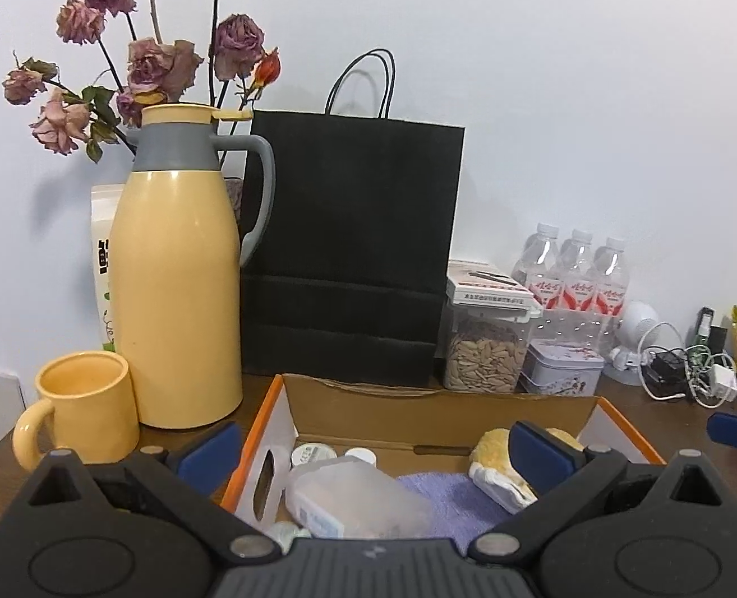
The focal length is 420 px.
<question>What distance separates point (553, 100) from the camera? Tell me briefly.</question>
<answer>In this image, the depth of point (553, 100) is roughly 21.4 inches.</answer>
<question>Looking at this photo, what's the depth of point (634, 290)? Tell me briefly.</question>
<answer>From where the picture was taken, point (634, 290) is about 24.7 inches away.</answer>
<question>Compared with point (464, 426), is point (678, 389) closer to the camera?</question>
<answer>No.</answer>
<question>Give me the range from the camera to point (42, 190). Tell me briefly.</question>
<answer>The distance between the lens and point (42, 190) is 22.2 inches.</answer>
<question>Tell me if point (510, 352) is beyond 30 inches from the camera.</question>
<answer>No.</answer>
